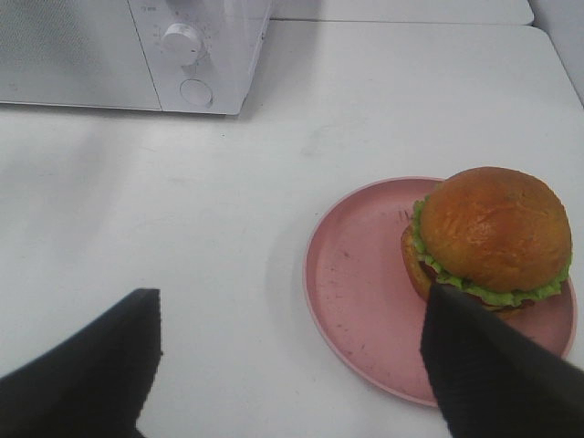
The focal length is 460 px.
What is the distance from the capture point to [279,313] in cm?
38.1

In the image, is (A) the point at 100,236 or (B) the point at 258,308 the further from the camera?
(A) the point at 100,236

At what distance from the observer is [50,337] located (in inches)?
14.81

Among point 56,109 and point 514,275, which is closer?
point 514,275

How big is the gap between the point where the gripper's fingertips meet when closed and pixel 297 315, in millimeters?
267

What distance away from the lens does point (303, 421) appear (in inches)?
12.93

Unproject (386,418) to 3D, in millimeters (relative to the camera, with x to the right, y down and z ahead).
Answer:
(67, 155, 327)

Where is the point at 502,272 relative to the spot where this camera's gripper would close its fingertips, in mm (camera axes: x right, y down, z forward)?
(139, 16, 183)

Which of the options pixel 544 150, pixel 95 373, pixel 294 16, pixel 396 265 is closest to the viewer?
pixel 95 373

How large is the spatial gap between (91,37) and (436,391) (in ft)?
1.570

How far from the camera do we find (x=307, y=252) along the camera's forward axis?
390 millimetres

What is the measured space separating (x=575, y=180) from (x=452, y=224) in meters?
0.233

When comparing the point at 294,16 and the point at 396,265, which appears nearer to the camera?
the point at 396,265

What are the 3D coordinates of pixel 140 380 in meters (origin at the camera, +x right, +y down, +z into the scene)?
(-0.034, 0.040, 0.104)

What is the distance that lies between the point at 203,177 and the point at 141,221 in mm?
78

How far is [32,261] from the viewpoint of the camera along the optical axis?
425 millimetres

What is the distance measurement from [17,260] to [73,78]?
8.24 inches

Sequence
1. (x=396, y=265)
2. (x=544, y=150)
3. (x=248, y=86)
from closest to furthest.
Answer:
(x=396, y=265)
(x=544, y=150)
(x=248, y=86)

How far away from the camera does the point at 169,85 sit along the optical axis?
50.1 centimetres

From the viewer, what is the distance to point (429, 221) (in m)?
0.334

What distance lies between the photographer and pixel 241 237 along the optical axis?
432 mm

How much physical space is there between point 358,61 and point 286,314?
0.375 meters

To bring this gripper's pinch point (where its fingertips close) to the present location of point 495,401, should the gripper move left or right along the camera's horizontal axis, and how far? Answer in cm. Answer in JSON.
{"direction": "right", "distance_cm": 3.8}

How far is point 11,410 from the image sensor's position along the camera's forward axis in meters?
0.065

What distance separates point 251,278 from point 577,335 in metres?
0.268

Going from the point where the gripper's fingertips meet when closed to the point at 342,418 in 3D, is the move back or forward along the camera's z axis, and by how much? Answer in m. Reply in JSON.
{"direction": "forward", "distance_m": 0.208}

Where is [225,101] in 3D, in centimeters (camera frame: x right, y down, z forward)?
(-7.4, -11.2, 50.9)
